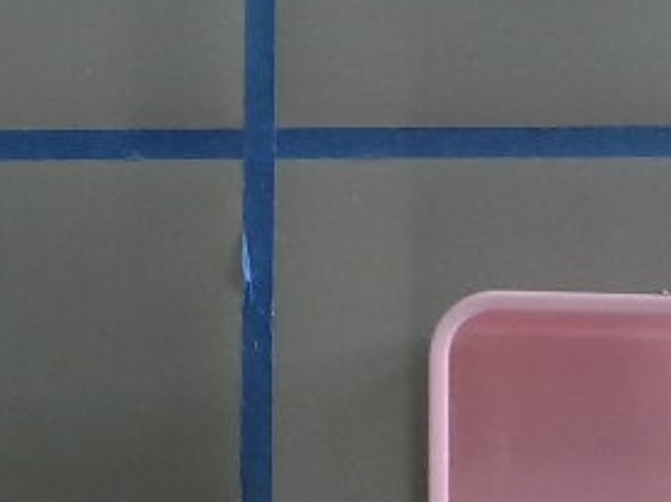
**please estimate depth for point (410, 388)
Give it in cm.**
36.2 centimetres

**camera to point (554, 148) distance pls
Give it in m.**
0.364 metres

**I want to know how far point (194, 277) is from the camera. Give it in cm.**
36.4 centimetres

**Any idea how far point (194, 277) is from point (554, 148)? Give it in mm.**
123 millimetres

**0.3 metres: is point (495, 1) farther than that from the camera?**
yes

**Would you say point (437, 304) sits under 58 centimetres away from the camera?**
yes

